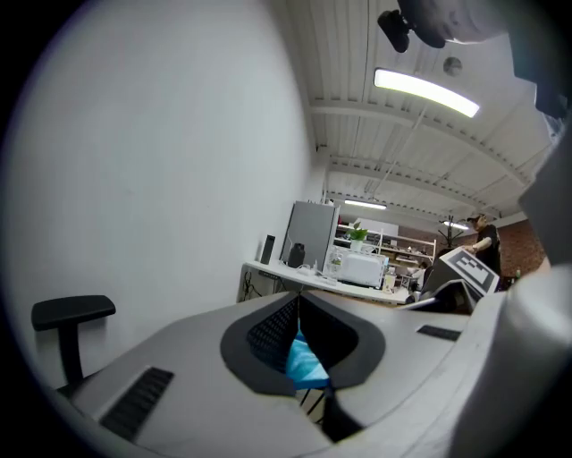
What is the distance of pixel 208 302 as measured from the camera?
600 millimetres

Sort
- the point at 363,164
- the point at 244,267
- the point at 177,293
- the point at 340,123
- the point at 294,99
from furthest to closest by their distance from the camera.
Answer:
the point at 363,164
the point at 340,123
the point at 294,99
the point at 244,267
the point at 177,293

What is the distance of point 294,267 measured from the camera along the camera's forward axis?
111.8cm

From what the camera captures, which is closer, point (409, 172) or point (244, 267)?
point (244, 267)

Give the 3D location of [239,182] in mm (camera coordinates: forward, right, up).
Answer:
(696, -310, 230)

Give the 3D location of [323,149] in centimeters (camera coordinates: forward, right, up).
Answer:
(232.7, 54.2, 140.7)

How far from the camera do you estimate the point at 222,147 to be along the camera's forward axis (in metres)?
0.530

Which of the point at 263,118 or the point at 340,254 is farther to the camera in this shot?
the point at 340,254

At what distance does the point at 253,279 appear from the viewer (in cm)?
100.5

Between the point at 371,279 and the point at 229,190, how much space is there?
42.70 inches

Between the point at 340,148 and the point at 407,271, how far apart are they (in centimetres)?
359.4

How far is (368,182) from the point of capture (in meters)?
3.036

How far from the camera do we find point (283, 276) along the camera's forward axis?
0.799 m

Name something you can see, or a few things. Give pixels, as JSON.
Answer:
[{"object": "blue bag", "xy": [307, 362]}]

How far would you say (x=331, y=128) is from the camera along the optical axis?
1913 mm

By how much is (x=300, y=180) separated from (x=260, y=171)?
96.6cm

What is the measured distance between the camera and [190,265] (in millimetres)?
488

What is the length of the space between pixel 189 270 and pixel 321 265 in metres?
1.206
